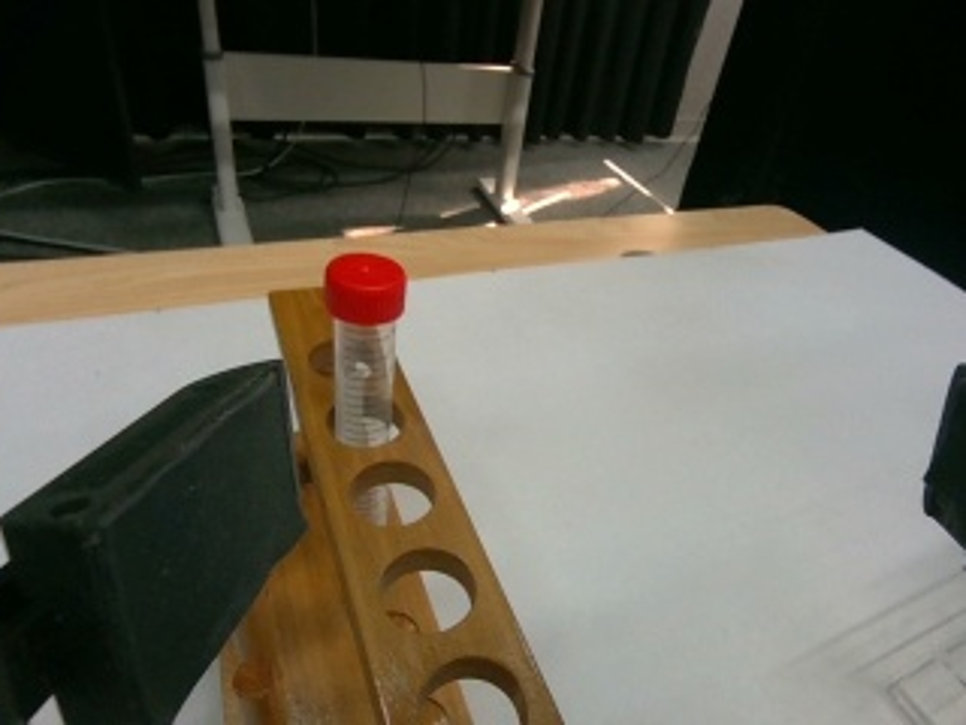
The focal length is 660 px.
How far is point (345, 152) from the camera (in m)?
2.051
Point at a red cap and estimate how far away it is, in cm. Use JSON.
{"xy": [363, 276], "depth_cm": 16.8}
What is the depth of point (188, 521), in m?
0.068
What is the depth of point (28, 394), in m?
0.288
